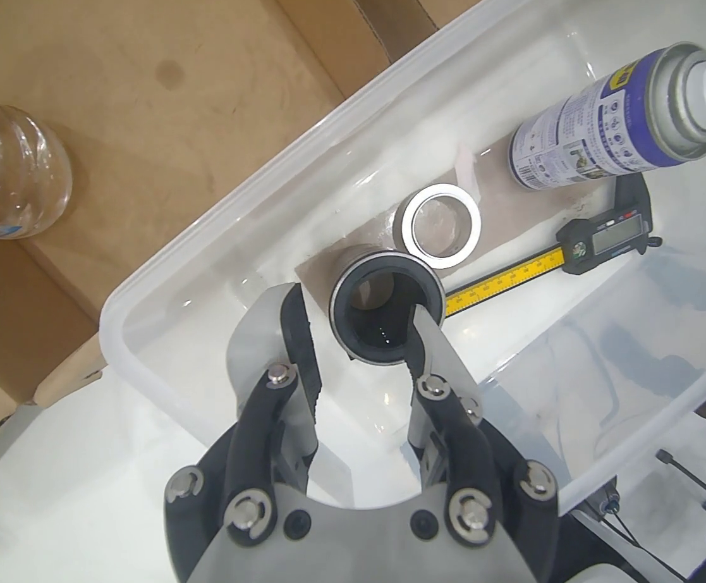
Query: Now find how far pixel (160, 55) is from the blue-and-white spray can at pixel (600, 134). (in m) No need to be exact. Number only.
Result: 0.22
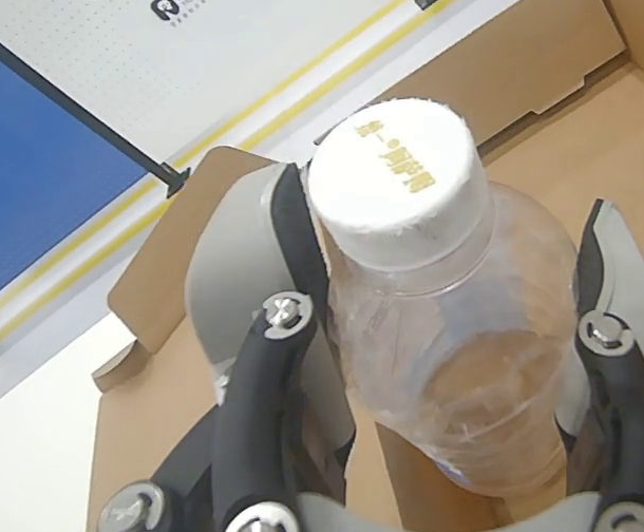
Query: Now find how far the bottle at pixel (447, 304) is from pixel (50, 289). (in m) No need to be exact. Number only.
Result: 3.05
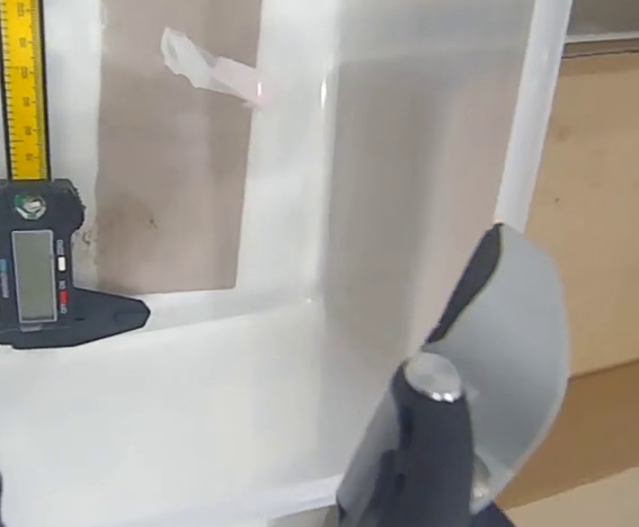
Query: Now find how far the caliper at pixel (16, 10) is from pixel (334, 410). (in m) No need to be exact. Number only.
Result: 0.18
